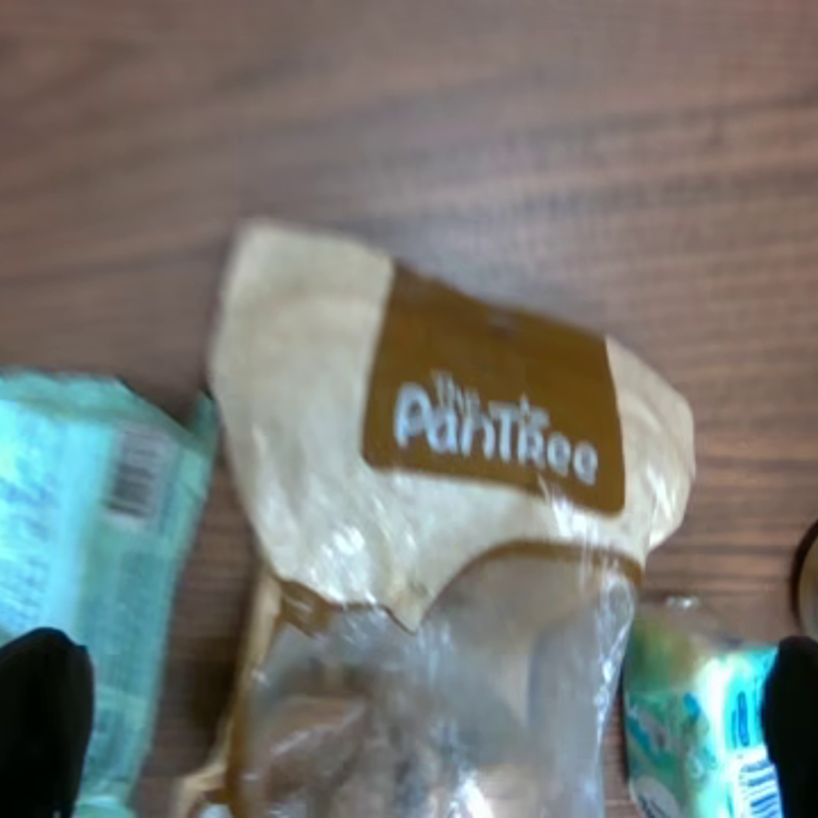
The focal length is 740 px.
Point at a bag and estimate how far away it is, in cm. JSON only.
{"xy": [439, 455], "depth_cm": 18.6}
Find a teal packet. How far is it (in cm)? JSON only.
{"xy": [30, 546], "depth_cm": 20.4}
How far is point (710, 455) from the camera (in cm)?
25.1
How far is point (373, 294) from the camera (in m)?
0.200
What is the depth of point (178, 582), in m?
0.232
